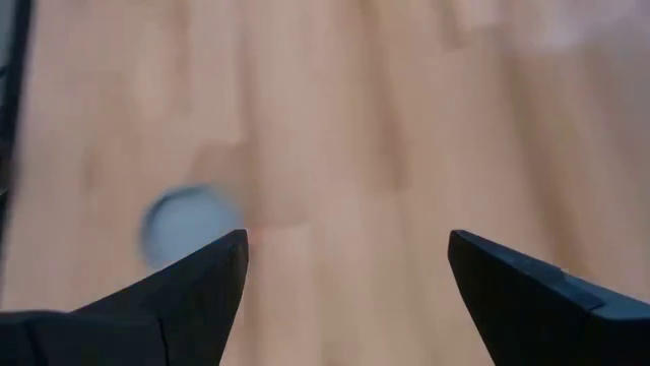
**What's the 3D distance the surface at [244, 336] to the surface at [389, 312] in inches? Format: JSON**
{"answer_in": 4.4}

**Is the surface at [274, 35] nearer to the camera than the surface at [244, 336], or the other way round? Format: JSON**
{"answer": "surface at [244, 336]"}

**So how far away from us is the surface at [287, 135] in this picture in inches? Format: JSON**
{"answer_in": 11.5}

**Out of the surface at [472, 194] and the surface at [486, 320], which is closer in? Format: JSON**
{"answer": "surface at [486, 320]"}

